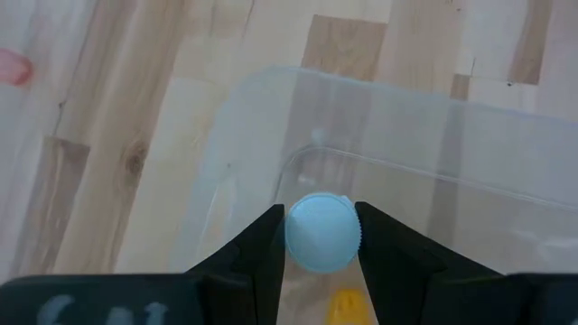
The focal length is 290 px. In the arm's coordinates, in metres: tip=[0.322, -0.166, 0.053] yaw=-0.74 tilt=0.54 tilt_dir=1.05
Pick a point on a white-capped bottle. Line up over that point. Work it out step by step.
White-capped bottle: at (322, 232)
Spot straight below the gripper: (318, 216)
Gap right in the image ~ 0.002 m
Gap up in the image ~ -0.005 m
Image right, in the arm's axes = (cos(yaw), sin(yaw)) = (cos(-0.74), sin(-0.74)) = (0.738, -0.674)
Image up, in the arm's axes = (-sin(yaw), cos(yaw)) = (0.674, 0.738)
Move = gap right * image right + gap up * image up = 0.002 * (0.738, -0.674) + (-0.005) * (0.674, 0.738) = (-0.002, -0.005) m
Goal = tip + move = (0.322, -0.166) + (-0.002, -0.005) = (0.320, -0.171) m
Length of the move = sqrt((-0.002)**2 + (-0.005)**2) = 0.005 m
Lined up before the move (within 0.02 m)? 0.005 < 0.02, so yes
